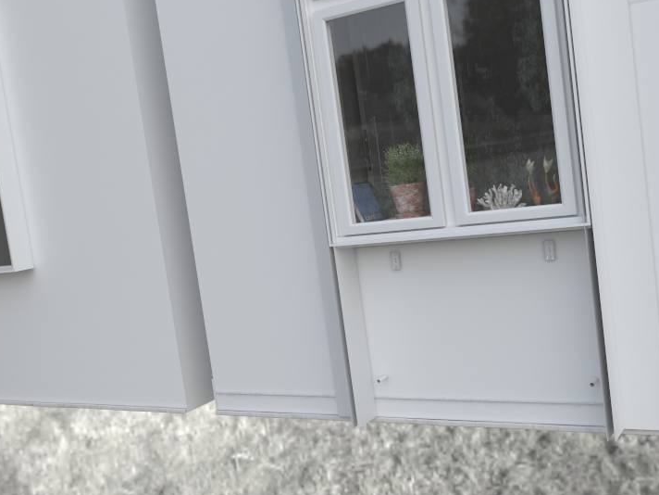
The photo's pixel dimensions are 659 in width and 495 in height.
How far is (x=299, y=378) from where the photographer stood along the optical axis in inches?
151

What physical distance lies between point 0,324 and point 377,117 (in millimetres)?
2883

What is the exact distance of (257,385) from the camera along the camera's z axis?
398cm

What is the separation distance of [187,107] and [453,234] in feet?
5.06

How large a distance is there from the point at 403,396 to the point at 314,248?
761 mm

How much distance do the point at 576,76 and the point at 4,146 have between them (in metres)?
3.19

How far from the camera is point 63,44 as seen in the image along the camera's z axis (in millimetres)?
4324

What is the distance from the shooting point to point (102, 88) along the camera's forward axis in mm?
4229

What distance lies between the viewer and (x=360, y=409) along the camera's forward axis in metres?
3.53

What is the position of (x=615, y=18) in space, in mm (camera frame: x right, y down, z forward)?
(1002, -804, 2868)

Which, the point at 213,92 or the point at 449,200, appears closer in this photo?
the point at 449,200

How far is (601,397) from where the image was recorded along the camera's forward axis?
3.11 m

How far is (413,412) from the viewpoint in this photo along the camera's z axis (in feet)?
11.7

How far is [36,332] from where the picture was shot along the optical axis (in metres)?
4.78

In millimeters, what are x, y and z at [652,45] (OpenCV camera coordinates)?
(1123, -701, 2842)

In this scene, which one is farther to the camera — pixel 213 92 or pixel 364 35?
pixel 213 92

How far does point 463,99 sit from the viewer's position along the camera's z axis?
10.2 feet

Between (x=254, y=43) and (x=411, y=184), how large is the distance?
103 cm

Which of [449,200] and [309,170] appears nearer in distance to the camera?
[449,200]

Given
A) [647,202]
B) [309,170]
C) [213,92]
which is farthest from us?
[213,92]

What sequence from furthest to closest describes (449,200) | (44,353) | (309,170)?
(44,353), (309,170), (449,200)

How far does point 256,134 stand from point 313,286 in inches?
29.2

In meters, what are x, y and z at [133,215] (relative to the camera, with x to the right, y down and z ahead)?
(-1.01, -0.16, 4.24)
